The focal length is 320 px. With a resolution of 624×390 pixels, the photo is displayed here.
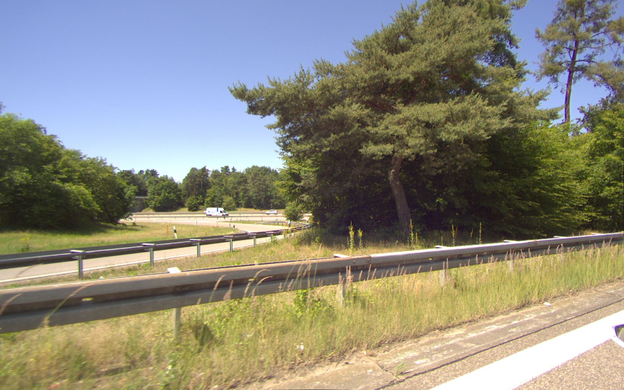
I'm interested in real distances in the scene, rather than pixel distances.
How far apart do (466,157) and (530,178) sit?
4299 millimetres

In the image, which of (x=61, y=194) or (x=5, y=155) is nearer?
(x=5, y=155)

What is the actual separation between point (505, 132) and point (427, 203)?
4.17 metres

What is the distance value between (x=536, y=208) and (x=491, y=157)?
2.63 m

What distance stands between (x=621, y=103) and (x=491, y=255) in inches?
740

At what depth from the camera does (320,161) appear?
1343 centimetres

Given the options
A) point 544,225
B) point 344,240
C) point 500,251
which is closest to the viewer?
point 500,251

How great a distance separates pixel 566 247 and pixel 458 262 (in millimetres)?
3691

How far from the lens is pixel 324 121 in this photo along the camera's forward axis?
10.6 meters

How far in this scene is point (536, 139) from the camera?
47.9ft

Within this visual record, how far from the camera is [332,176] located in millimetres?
13959

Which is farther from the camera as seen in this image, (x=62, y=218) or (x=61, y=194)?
(x=62, y=218)

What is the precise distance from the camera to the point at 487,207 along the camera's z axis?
1578 cm

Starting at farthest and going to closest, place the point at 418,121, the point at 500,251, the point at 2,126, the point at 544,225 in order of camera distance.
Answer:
the point at 2,126 > the point at 544,225 > the point at 418,121 > the point at 500,251

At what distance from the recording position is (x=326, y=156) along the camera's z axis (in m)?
13.0

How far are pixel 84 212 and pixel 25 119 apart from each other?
10.3 meters

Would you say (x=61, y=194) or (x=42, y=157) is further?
(x=42, y=157)

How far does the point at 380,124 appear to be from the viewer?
10.3 metres

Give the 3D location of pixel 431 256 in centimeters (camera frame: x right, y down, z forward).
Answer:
(167, 82, 457)

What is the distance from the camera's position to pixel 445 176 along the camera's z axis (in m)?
13.0

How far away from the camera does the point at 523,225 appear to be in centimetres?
1386

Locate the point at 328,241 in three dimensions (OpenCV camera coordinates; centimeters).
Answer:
(53, 159, 1207)

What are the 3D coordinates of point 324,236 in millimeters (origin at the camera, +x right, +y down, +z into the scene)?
(404, 1470, 12407)
